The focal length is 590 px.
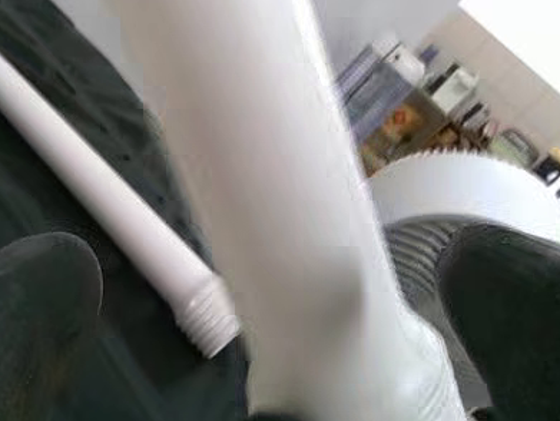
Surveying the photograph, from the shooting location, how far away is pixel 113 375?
30.2 centimetres

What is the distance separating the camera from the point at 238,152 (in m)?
0.081

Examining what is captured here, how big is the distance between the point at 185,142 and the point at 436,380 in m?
0.059

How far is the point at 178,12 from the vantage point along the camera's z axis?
2.97 inches

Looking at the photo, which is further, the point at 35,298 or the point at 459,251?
the point at 459,251

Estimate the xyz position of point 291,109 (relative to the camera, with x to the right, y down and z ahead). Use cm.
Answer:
(0.1, -1.4, 8.2)

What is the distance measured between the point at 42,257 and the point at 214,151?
0.031m

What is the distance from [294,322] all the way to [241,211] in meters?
0.020

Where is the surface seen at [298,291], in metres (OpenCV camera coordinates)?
(0.003, 0.012, 0.088)

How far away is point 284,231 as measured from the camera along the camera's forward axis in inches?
3.35

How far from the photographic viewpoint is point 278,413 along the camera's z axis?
96 millimetres

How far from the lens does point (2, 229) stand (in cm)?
31.6

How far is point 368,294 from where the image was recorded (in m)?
0.091

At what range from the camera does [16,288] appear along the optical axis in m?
0.071

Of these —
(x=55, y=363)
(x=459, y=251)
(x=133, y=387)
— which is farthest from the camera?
(x=133, y=387)

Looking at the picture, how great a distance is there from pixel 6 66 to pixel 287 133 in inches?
15.63

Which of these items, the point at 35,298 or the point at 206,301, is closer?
the point at 35,298

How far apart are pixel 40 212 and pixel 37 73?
0.175 m

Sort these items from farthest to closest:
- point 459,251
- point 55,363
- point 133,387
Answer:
point 133,387, point 459,251, point 55,363

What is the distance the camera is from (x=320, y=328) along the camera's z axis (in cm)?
9.0

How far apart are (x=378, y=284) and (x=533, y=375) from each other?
0.025 m

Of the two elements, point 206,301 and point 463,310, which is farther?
point 206,301

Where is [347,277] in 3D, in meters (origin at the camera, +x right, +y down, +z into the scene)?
(0.010, 0.010, 0.089)
